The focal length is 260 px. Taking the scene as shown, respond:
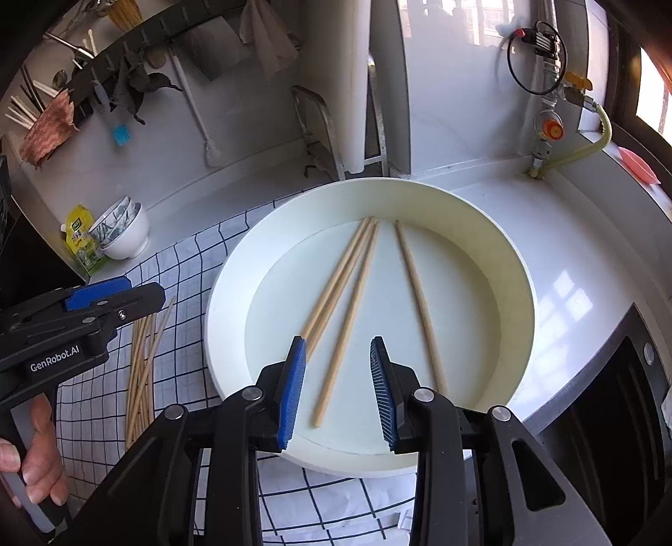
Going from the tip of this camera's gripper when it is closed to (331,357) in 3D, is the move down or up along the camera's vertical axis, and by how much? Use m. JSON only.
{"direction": "down", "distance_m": 0.027}

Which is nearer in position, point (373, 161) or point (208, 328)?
point (208, 328)

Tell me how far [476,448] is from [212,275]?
0.372 m

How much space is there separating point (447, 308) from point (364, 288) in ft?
0.283

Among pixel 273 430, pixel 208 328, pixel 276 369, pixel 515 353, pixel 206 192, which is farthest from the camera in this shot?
pixel 206 192

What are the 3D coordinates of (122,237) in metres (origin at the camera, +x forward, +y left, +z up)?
(0.362, 0.415, 0.095)

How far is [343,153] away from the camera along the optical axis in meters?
0.297

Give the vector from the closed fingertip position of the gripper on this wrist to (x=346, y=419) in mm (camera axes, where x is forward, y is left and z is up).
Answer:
(64, -7, -73)

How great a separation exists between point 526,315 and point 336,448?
189 mm

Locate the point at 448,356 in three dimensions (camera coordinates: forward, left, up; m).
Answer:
(0.208, -0.098, -0.062)

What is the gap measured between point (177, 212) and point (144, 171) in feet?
0.429

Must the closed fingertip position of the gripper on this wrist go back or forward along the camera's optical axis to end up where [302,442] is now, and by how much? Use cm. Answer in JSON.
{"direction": "forward", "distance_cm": 4.9}

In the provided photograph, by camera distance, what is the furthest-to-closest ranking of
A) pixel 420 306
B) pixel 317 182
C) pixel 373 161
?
pixel 317 182 → pixel 373 161 → pixel 420 306

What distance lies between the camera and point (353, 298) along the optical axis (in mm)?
256

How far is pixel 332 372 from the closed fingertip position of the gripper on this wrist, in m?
0.093

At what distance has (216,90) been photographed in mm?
339

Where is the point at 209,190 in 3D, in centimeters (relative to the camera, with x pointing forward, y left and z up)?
(49.2, 28.2, 21.3)

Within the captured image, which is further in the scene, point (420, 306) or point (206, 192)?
point (206, 192)

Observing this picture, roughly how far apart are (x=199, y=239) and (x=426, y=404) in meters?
0.403

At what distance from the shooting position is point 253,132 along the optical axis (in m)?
0.439

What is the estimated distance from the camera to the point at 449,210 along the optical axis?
255 mm

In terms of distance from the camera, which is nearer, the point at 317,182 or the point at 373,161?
the point at 373,161

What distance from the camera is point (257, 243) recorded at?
272 millimetres

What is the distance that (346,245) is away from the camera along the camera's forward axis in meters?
0.298

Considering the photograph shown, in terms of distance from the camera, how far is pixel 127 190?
405 mm

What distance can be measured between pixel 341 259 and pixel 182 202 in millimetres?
435

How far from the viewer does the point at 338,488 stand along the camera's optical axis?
0.567ft
